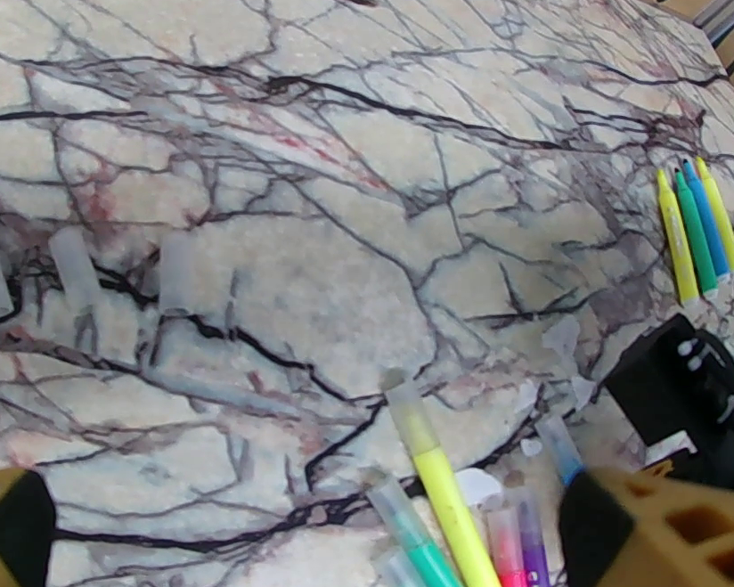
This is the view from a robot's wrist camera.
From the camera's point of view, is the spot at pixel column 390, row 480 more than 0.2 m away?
yes
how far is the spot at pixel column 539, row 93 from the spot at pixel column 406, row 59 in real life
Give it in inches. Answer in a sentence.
As the crow flies, the spot at pixel column 406, row 59 to the spot at pixel column 539, row 93 is 4.7 in.
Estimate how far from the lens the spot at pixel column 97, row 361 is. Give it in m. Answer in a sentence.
The spot at pixel column 97, row 361 is at a depth of 0.232 m.
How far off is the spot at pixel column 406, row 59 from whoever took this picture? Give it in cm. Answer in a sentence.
The camera sees the spot at pixel column 406, row 59 at a depth of 37.1 cm.
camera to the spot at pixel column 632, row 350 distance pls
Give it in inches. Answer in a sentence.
Looking through the camera, the spot at pixel column 632, row 350 is about 9.8 in away.
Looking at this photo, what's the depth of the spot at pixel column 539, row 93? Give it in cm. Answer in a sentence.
Along the camera's viewing axis, the spot at pixel column 539, row 93 is 42.4 cm out.
